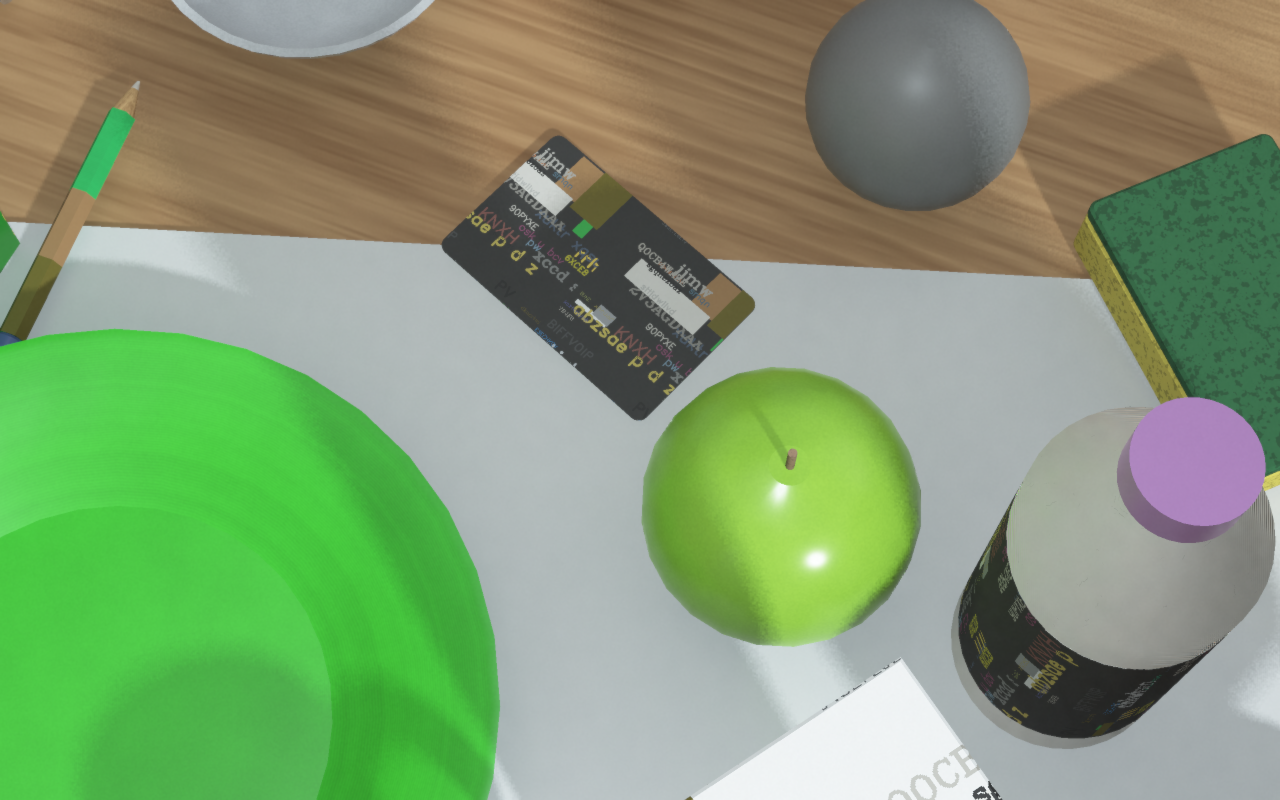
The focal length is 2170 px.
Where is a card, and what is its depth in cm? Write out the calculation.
Location: (598, 277)
Opposite edges: (499, 187), (699, 364)
Span in the image = sqrt((699 - 499)^2 + (364 - 187)^2) = 267 px
Real span ≈ 8.6 cm
Depth = focal length * real span / span in the image = 2170 * 8.6 / 267 = 69.9 cm
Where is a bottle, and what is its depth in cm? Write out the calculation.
Location: (1115, 570)
Opposite edges: (1025, 478), (1203, 656)
Span in the image = sqrt((1203 - 1025)^2 + (656 - 478)^2) = 252 px
Real span ≈ 6.0 cm
Depth = focal length * real span / span in the image = 2170 * 6.0 / 252 = 51.7 cm
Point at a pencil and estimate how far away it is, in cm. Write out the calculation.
Location: (69, 220)
Opposite edges: (7, 344), (139, 81)
Span in the image = sqrt((139 - 7)^2 + (344 - 81)^2) = 294 px
Real span ≈ 9.6 cm
Depth = focal length * real span / span in the image = 2170 * 9.6 / 294 = 70.9 cm
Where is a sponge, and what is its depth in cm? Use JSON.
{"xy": [1199, 281], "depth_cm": 64.2}
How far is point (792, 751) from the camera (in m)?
0.423
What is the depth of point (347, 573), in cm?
62.8
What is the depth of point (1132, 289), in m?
0.642
